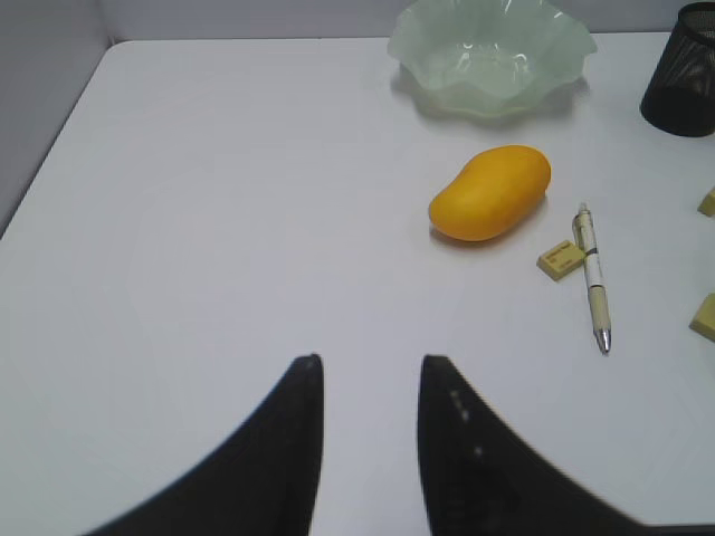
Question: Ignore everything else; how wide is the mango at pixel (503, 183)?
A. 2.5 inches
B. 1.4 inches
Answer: A.

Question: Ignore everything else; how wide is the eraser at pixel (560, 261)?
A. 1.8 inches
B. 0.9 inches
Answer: B.

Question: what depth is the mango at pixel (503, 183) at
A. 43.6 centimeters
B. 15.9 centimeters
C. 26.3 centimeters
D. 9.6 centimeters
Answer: A.

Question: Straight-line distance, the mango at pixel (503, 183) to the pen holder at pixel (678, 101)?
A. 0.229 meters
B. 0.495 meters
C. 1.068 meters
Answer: A.

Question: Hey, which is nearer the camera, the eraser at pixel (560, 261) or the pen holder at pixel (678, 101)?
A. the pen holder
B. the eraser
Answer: B.

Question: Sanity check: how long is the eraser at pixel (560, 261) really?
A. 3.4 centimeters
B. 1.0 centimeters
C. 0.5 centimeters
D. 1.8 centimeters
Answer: A.

